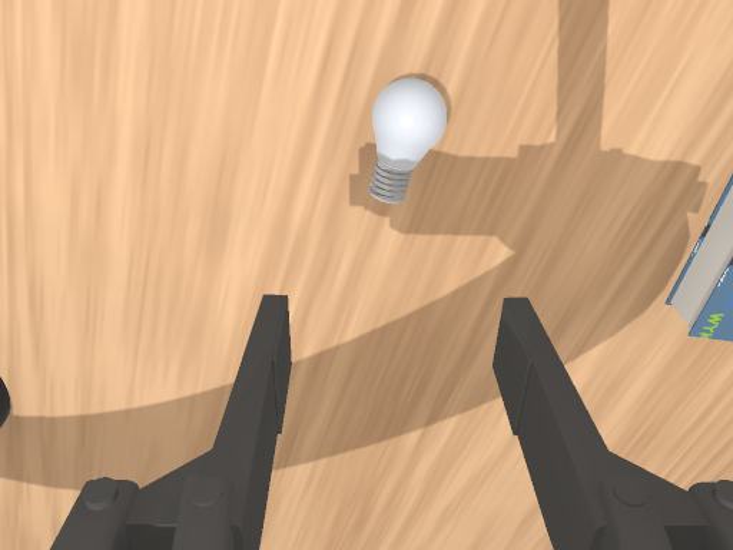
Query: What's the camera's distance to the bulb at (404,133), in centimetres?
Result: 23.0
Query: What's the camera's distance to the point at (408,80), in centimetres?
Result: 23.2
Query: What's the camera's distance to the point at (490,16), in centimetres?
Result: 23.5
Query: What's the camera's distance to the point at (284,523), in centimetres?
Result: 41.4
